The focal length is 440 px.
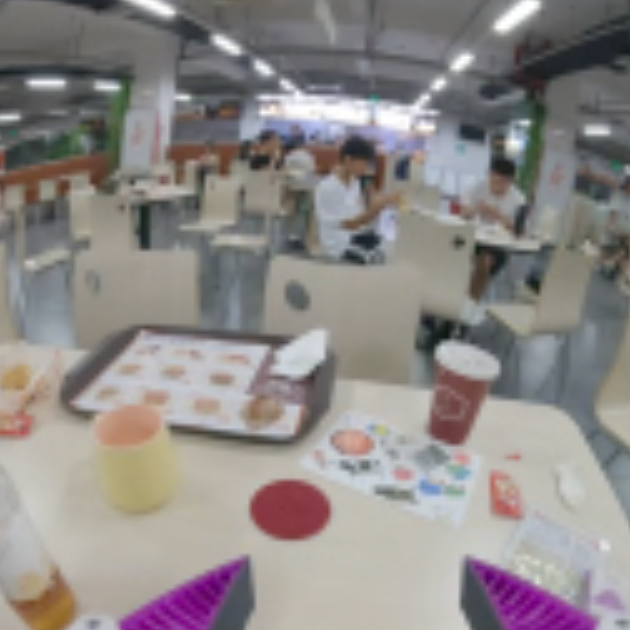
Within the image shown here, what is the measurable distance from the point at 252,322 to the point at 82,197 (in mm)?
2044

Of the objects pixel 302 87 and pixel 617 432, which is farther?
pixel 302 87

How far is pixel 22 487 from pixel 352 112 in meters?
8.270

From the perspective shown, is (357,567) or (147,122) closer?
(357,567)

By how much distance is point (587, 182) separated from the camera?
6.381 m

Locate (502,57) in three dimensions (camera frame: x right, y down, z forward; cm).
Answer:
(285.0, -448.4, 579.4)

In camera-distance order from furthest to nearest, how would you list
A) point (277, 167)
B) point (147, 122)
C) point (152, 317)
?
point (147, 122) → point (277, 167) → point (152, 317)

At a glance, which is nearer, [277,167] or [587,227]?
[277,167]

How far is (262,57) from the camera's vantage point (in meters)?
6.739

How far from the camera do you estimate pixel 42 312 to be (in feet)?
10.280

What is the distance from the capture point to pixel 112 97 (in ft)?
22.470

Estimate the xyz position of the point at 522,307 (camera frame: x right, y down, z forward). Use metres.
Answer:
(1.125, -0.079, 2.215)

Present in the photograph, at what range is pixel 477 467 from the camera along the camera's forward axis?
52.6 cm

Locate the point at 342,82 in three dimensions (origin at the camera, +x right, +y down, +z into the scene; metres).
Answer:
(0.384, -4.433, 7.360)

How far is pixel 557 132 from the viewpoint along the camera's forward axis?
5747mm

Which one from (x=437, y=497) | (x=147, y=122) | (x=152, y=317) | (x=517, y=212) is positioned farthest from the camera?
(x=147, y=122)

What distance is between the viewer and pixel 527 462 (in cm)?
53.8

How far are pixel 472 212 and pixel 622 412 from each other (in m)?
1.677

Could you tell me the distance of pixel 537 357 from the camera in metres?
2.817

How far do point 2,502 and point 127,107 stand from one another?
27.142 ft

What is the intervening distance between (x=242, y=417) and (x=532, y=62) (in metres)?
6.638

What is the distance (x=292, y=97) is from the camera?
752.4cm

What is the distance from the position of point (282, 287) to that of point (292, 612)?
704mm
